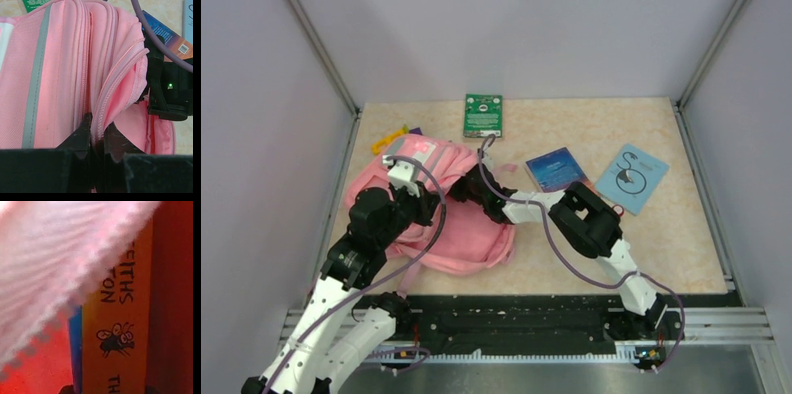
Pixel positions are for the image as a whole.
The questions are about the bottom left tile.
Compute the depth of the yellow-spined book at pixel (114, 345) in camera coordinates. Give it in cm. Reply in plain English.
Seen from the camera, the yellow-spined book at pixel (114, 345) lies at a depth of 11.2 cm.
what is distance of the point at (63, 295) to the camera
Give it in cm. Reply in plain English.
The distance between the lens and the point at (63, 295) is 7.5 cm.
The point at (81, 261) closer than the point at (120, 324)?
Yes.
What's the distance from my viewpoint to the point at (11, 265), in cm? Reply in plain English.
Relative to the camera, the point at (11, 265) sits at a depth of 7.0 cm.
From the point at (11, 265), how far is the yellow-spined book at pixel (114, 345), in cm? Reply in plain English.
distance from the point at (11, 265) to the yellow-spined book at pixel (114, 345) is roughly 4.9 cm
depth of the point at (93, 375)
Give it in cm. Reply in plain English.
Relative to the camera, the point at (93, 375) sits at a depth of 11.2 cm.
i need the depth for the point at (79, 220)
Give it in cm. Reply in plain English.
Seen from the camera, the point at (79, 220) lies at a depth of 7.4 cm.
